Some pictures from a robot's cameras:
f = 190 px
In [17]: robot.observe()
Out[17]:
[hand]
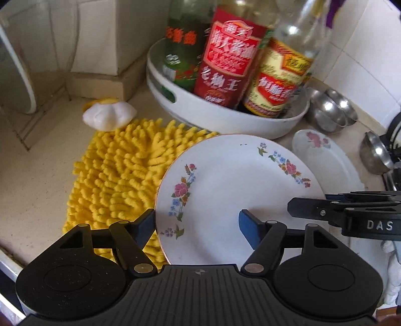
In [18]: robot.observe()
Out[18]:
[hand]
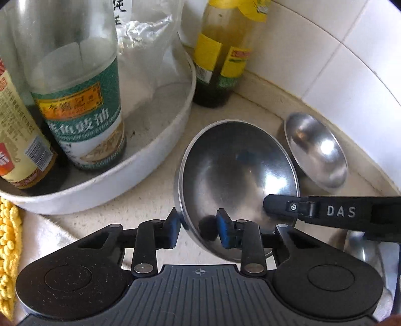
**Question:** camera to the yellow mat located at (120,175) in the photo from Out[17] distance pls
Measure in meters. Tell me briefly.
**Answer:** Maybe 0.196m.

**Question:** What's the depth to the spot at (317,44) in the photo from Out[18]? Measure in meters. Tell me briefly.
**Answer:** 0.180m or so.

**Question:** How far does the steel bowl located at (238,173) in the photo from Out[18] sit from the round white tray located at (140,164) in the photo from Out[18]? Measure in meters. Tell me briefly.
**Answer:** Looks like 0.087m.

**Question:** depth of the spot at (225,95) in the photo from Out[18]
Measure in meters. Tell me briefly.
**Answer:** I'd say 0.244m.

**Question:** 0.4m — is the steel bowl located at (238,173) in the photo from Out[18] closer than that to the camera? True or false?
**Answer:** True.

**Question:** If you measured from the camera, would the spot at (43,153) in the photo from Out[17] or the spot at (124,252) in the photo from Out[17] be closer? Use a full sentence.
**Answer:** The spot at (124,252) in the photo from Out[17] is the nearer one.

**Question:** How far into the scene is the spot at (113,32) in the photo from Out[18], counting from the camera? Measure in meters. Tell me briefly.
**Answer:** That's 0.076m.

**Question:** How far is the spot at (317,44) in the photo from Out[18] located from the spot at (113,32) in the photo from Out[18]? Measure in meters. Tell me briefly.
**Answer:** Just about 0.255m.

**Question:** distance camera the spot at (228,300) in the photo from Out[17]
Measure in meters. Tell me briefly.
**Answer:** It's roughly 0.046m from the lens.

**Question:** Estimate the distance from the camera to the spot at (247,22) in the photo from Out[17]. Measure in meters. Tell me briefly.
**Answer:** Roughly 0.129m from the viewpoint.

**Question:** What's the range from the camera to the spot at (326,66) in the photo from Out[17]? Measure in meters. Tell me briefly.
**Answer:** It's 0.386m away.

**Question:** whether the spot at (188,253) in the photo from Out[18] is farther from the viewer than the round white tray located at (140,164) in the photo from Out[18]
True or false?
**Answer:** True.

